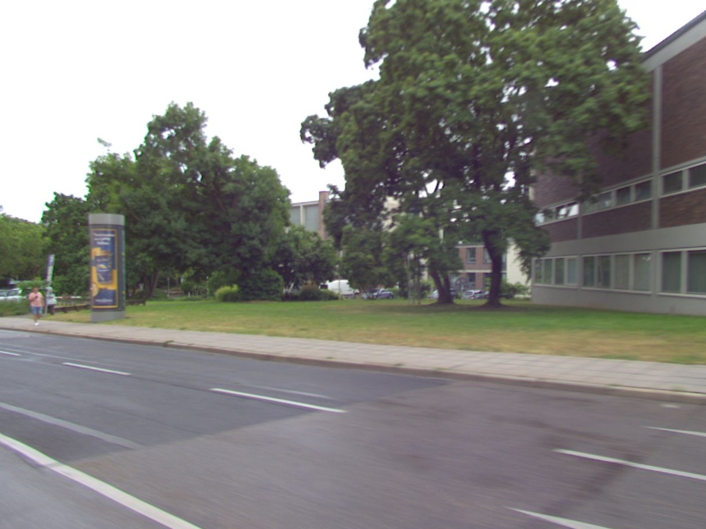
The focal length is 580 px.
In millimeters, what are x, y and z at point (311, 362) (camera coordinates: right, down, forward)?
(-871, 2060, 12612)

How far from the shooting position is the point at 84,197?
264 feet

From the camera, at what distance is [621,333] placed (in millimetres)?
12335

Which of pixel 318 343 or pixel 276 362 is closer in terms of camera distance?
pixel 276 362

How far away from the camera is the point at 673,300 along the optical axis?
2063 cm

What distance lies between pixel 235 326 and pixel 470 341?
32.2 ft

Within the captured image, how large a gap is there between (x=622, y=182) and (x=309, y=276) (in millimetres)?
28608

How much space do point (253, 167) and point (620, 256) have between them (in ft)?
96.4

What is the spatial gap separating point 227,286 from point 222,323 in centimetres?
3322

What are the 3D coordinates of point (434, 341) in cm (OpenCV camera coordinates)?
(196, 180, 1382)

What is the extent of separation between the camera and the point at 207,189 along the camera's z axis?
4120 cm

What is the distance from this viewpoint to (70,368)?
12.2 meters

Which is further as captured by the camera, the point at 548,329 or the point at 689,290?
the point at 689,290

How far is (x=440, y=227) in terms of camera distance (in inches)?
808

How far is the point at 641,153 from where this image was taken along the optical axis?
23157mm

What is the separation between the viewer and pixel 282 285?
43.1 meters

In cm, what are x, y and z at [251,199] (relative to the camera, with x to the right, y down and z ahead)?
(-682, -425, 4036)

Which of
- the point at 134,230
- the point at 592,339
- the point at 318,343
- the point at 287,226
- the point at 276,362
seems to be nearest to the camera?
the point at 592,339

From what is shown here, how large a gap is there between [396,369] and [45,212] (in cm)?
8029

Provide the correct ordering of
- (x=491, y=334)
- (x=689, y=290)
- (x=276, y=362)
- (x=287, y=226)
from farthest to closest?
(x=287, y=226), (x=689, y=290), (x=491, y=334), (x=276, y=362)

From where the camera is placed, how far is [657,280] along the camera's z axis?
21.8 metres

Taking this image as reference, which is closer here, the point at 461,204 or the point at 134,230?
the point at 461,204

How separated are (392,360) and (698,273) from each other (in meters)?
14.1
